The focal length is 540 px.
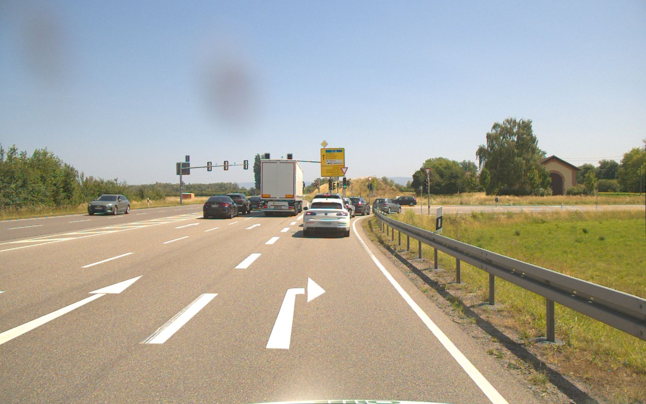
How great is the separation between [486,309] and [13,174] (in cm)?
3769

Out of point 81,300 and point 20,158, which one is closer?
point 81,300

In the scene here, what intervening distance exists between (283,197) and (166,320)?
3236cm

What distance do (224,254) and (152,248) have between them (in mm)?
2581

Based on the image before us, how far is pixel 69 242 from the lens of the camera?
1754 centimetres

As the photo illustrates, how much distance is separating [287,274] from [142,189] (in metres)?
64.9

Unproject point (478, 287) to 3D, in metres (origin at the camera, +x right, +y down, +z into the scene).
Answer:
(2.56, 1.43, 9.27)

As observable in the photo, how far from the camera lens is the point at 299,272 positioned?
1116 cm

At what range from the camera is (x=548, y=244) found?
34.9 meters

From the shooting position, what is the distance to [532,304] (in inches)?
308

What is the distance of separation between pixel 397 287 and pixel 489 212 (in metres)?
54.6

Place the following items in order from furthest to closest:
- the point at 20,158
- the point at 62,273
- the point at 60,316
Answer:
the point at 20,158, the point at 62,273, the point at 60,316

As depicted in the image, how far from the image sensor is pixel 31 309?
7.38m

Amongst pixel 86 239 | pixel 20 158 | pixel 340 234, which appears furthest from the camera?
pixel 20 158

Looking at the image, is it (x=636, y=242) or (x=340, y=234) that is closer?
(x=340, y=234)

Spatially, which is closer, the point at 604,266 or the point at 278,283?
the point at 278,283

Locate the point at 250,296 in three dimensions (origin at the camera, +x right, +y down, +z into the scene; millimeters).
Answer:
(-1200, 1432, 8323)

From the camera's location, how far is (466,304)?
317 inches

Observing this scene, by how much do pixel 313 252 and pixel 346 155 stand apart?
150 ft

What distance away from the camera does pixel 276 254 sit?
14.5m

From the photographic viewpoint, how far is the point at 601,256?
29.3 m

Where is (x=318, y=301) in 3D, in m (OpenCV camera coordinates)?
(-0.15, 1.44, 7.94)

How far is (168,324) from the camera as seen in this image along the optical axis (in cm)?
644
